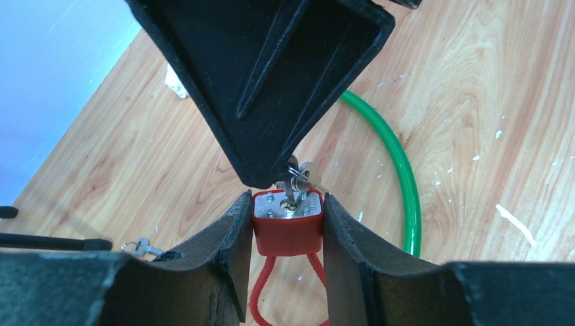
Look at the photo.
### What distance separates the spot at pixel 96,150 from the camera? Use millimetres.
Maybe 420 millimetres.

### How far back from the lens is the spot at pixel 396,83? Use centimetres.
Depth: 28.1 centimetres.

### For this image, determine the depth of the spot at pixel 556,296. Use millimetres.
That's 32 millimetres.

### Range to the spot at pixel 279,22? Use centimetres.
Estimated at 7.9 centimetres.

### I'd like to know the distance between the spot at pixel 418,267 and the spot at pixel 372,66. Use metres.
Around 0.271 metres.

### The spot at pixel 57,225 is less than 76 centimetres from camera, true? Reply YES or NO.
YES

